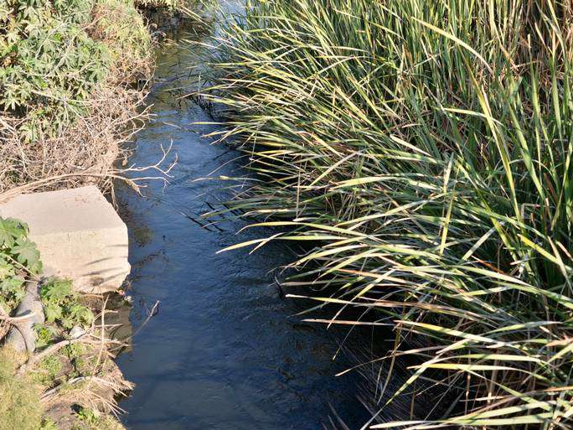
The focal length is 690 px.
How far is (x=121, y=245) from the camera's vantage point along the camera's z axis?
4.94m

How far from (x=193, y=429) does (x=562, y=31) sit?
3.26 meters

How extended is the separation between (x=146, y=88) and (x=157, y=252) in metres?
4.40

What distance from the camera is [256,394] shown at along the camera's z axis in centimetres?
415

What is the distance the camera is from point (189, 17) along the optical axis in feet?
42.2

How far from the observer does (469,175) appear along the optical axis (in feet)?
11.1

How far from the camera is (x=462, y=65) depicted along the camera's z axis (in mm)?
4433

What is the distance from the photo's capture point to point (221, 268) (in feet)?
17.9

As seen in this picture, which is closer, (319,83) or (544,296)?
(544,296)

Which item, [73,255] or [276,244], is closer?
[73,255]

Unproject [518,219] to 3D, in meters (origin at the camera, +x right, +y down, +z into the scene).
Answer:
(0.98, 0.02, 2.91)

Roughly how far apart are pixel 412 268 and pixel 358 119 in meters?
1.99

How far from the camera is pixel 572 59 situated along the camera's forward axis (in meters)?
3.45

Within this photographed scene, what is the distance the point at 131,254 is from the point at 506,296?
131 inches

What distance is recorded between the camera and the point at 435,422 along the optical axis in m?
2.73

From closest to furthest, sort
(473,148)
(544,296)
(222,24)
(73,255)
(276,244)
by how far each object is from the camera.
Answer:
(544,296) → (473,148) → (73,255) → (276,244) → (222,24)

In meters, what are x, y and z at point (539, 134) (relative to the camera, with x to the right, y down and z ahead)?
(1.26, -0.40, 3.44)

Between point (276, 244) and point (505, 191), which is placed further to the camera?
point (276, 244)

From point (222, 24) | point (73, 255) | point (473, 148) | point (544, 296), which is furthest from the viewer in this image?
point (222, 24)

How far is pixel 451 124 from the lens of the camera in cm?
380

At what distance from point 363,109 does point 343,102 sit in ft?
1.33

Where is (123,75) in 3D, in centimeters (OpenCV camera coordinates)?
(-199, -170, 838)

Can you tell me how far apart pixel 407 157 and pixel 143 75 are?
6.70 m
